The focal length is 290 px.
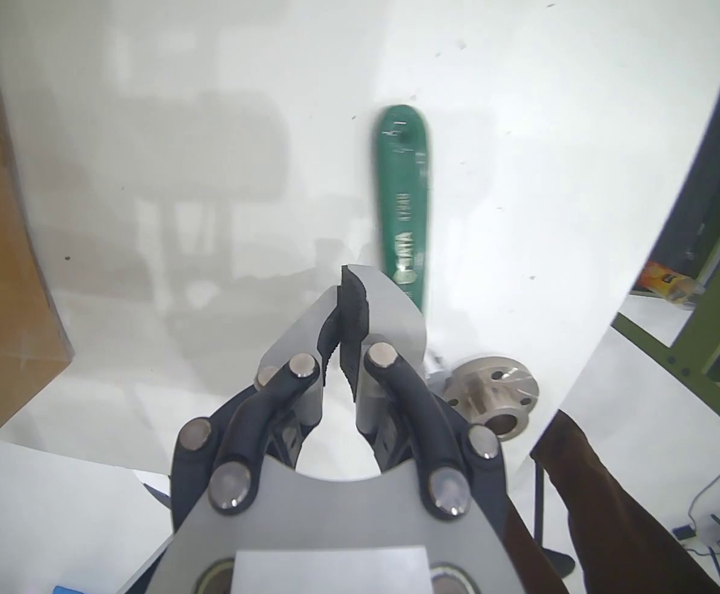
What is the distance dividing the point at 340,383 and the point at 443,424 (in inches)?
4.48

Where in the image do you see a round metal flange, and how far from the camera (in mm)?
(493, 395), 161 mm

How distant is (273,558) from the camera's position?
0.048 metres

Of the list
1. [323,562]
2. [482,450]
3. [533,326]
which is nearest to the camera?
[323,562]

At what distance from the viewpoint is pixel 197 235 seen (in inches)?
5.23

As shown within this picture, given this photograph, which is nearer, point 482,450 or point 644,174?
point 482,450

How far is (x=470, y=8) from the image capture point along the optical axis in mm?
92

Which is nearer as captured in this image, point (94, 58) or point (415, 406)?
point (415, 406)

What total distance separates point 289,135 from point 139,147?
6.5 cm

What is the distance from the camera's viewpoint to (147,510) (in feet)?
4.115

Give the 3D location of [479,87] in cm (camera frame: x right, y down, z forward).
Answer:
(4.4, -7.8, 10.4)

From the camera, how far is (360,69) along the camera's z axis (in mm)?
101

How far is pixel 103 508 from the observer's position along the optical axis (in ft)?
4.086

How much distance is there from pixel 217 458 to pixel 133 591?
0.701 meters

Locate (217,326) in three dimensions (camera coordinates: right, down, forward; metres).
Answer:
(-0.080, 0.017, 0.158)

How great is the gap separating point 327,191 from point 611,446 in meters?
1.608

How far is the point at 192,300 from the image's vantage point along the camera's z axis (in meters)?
0.150

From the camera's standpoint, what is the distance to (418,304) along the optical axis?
141 millimetres
